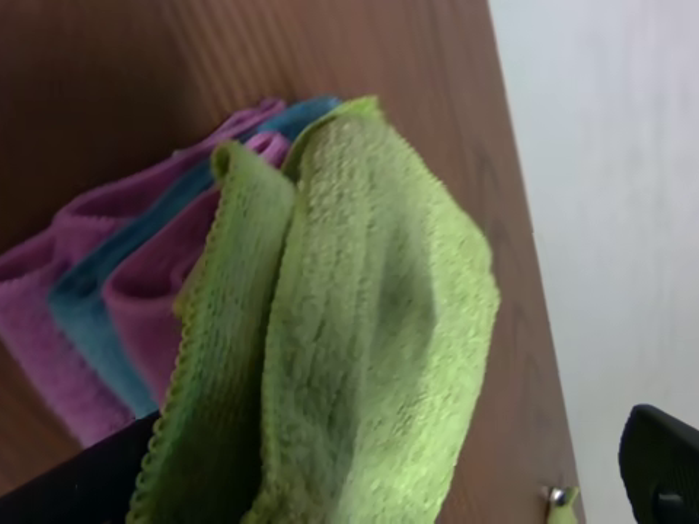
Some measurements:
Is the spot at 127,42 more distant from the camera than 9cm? yes
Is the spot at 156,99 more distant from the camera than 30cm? no
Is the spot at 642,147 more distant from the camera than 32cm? yes
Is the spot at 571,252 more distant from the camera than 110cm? no
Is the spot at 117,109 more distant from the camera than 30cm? no
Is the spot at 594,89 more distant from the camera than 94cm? no
